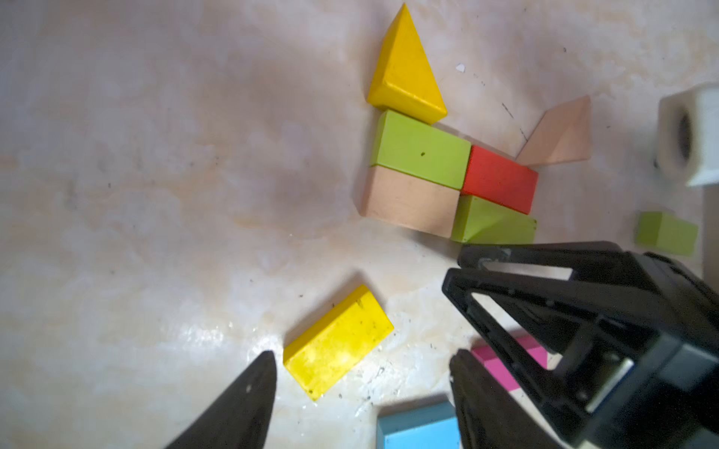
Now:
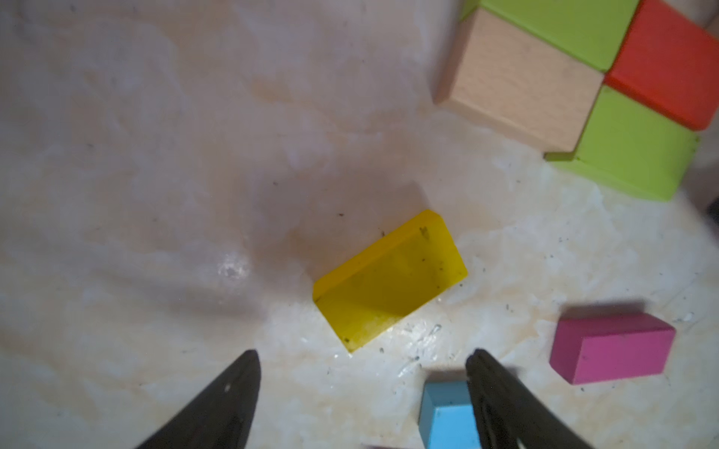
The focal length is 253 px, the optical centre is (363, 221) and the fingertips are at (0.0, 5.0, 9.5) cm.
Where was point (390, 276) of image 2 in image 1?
[339, 337]
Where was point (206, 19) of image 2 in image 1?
[202, 181]
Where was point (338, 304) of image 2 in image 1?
[302, 363]
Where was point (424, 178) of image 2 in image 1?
[358, 262]
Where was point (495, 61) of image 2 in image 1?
[391, 192]
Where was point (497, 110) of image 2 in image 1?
[397, 220]
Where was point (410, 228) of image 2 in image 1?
[352, 299]
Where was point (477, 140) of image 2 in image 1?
[391, 233]
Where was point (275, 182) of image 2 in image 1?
[251, 280]
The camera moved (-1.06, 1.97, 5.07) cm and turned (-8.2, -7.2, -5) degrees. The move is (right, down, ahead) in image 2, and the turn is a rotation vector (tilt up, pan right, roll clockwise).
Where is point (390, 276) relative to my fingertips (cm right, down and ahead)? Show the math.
In image 1: (339, 337)
Lens distortion: small
With the camera's turn undone = (339, 337) rotated by (8.2, 7.2, 5) degrees = (363, 294)
Disparity in x = 363 - 390 = -27 px
Pixels from centre = 363 - 363 = 0 px
Depth = (focal length * move right - pixels from centre * move ahead) / disparity = (253 * (-1.06) - 0 * 5.07) / (-27) = (-268.18 - 0) / (-27) = -268.18 / (-27) = 9.9 cm
Right of the camera ≈ 1.1 cm
Down from the camera ≈ 2.0 cm
From the fingertips = (right, down, depth) - fingertips = (1.1, 2.0, 9.9) - (0.0, 5.0, 9.5) = (1.1, -3.0, 0.4) cm
If I closed now, would that point be between the fingertips? no
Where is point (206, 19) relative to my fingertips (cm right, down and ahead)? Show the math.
In image 1: (202, 181)
Lens distortion: small
With the camera's turn undone = (202, 181) rotated by (8.2, 7.2, 5) degrees = (244, 135)
Disparity in y = 135 - 19 = 116 px
Pixels from centre = 135 - 221 = -86 px
Depth = (focal length * move down - pixels from centre * move ahead) / disparity = (253 * 1.97 - (-86) * 5.07) / 116 = (498.41 - (-436.02)) / 116 = 934.43 / 116 = 8.1 cm
Right of the camera ≈ -5.0 cm
Down from the camera ≈ -6.1 cm
From the fingertips = (right, down, depth) - fingertips = (-5.0, -6.1, 8.1) - (0.0, 5.0, 9.5) = (-5.0, -11.1, -1.4) cm
If I closed now, would that point be between the fingertips? no
